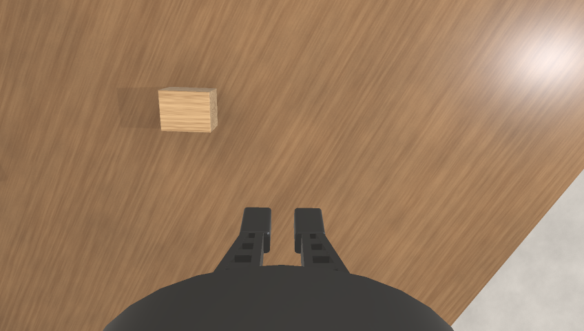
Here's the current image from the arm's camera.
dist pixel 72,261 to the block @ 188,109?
about 17.5 cm

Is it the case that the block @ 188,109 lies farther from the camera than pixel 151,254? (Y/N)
N

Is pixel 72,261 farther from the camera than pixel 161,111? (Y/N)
Y

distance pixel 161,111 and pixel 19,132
about 11.9 cm

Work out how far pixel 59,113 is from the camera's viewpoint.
about 25.3 cm

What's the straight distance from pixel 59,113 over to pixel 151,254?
about 12.9 cm

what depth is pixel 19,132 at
about 25.7 cm

